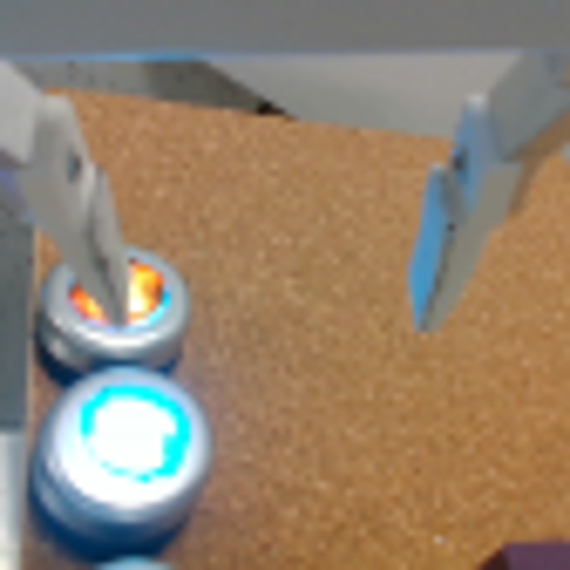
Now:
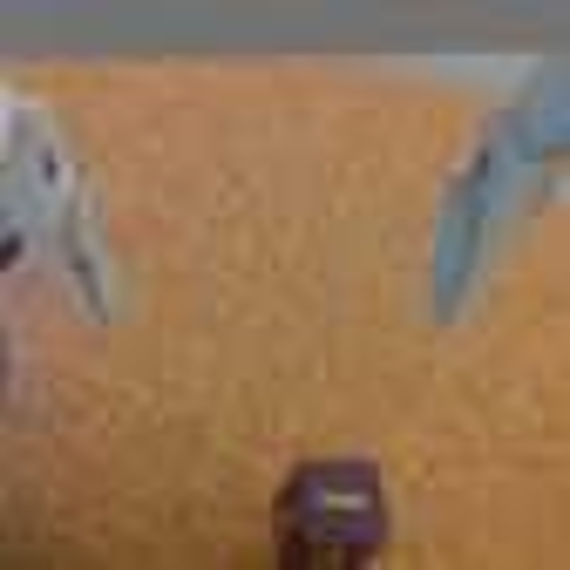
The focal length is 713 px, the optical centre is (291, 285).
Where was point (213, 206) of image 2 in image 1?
[336, 290]
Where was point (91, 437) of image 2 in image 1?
[290, 536]
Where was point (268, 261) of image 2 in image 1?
[396, 340]
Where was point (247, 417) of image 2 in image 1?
[420, 501]
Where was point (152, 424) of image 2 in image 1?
[339, 516]
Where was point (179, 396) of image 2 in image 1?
[356, 486]
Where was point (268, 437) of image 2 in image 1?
[443, 520]
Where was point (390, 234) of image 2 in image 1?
[494, 302]
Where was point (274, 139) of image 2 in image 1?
[371, 217]
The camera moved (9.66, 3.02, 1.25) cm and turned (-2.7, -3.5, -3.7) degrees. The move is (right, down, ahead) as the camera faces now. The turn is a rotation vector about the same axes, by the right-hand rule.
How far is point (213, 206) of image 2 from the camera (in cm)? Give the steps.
Match in image 1: (336, 290)
Lens distortion: small
Without the rotation = (336, 290) rotated by (2.7, 3.5, 3.7) degrees = (381, 261)
Shift in x = 381 - 213 = 168 px
Pixels from centre = 381 - 291 = 90 px
Depth = (focal length · move right - pixels from centre · move ahead) / shift = (713 · 9.66 - 90 · 1.25) / 168 = (6887.58 - 112.5) / 168 = 6775.08 / 168 = 40.3 cm
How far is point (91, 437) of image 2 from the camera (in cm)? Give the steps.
Match in image 1: (290, 536)
Lens distortion: small
Without the rotation = (290, 536) rotated by (2.7, 3.5, 3.7) degrees = (318, 500)
Shift in x = 318 - 91 = 227 px
Pixels from centre = 318 - 291 = 27 px
Depth = (focal length · move right - pixels from centre · move ahead) / shift = (713 · 9.66 - 27 · 1.25) / 227 = (6887.58 - 33.75) / 227 = 6853.83 / 227 = 30.2 cm
